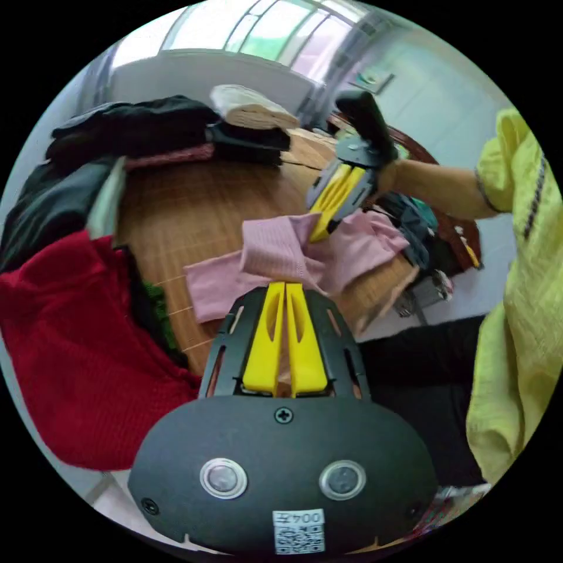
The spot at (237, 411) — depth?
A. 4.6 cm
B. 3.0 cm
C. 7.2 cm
A
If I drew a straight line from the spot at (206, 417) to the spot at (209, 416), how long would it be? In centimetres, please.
0.1 cm
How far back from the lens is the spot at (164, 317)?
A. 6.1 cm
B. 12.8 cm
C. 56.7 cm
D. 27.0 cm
D
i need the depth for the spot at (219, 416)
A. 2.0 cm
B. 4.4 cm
B
